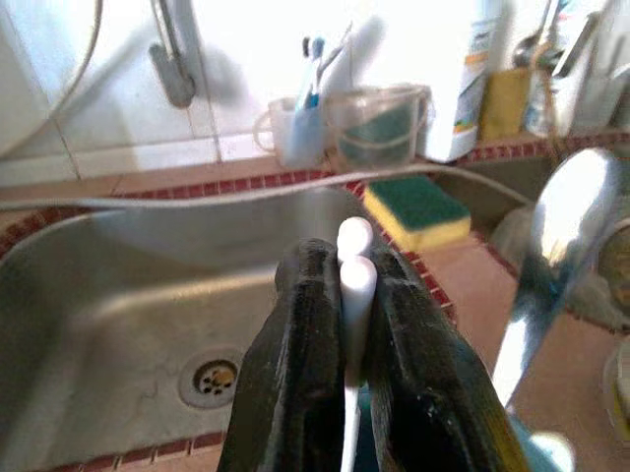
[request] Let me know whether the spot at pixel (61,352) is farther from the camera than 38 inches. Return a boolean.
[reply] False
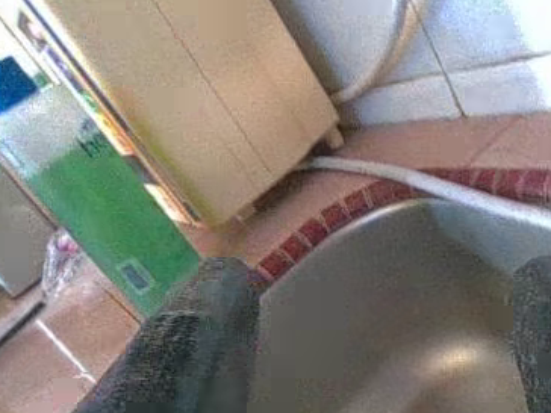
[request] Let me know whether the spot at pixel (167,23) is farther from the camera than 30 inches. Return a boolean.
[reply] False
